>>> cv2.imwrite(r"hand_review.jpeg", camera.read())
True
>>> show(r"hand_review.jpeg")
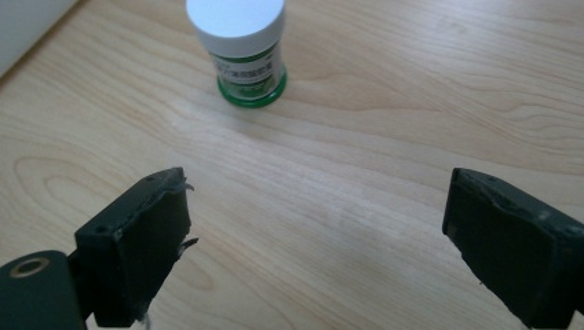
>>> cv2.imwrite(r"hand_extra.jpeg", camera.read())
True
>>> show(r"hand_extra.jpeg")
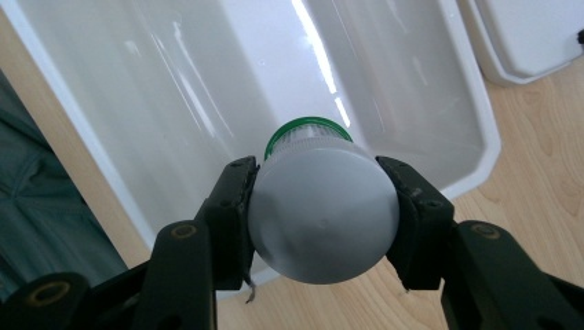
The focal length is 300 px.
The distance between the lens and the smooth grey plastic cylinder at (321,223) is 3.2 inches.
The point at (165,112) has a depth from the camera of 10.2 inches.
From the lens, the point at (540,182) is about 10.7 inches away.
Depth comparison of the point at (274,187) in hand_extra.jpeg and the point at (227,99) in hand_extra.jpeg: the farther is the point at (227,99) in hand_extra.jpeg.
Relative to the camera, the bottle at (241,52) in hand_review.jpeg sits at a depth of 4.8 inches.
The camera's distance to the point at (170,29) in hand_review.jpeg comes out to 7.2 inches.
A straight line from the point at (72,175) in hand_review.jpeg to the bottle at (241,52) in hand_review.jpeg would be 4.3 inches long.
